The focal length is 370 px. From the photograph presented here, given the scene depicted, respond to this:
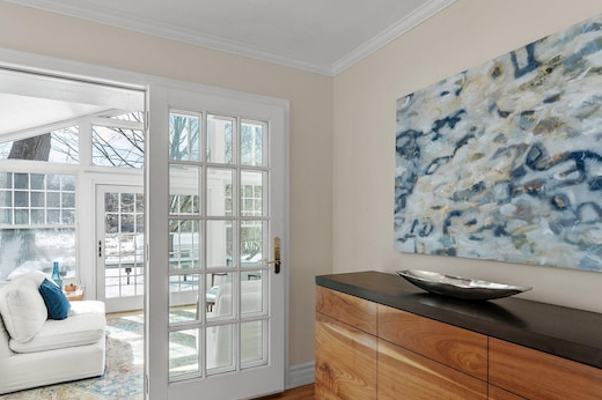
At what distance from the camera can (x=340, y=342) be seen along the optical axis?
1954 mm

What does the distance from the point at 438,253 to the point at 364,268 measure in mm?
699

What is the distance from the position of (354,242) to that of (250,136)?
108 cm

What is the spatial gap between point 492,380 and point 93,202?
5167 millimetres

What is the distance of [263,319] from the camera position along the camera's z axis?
2.60 metres

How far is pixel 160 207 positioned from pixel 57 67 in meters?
0.96

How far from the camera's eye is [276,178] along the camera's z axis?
2668 millimetres

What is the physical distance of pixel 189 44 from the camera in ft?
8.16

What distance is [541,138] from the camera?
1.57 metres

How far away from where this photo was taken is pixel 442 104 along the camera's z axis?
6.70 ft

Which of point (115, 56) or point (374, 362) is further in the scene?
point (115, 56)

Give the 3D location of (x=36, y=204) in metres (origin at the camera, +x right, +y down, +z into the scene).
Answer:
(-3.44, 0.06, 4.72)

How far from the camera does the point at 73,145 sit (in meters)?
4.99

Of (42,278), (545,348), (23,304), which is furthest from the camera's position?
(42,278)

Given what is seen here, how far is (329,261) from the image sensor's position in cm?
296

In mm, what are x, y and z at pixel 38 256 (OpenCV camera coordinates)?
(-3398, 731, 4675)

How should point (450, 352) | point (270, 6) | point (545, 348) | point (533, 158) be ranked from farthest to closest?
1. point (270, 6)
2. point (533, 158)
3. point (450, 352)
4. point (545, 348)

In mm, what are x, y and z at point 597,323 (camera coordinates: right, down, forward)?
(986, 411, 1225)

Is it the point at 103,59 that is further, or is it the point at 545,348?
the point at 103,59

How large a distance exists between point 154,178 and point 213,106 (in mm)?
617

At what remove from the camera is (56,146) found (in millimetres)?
4892

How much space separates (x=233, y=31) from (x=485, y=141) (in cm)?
170

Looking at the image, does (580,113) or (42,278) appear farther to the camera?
(42,278)
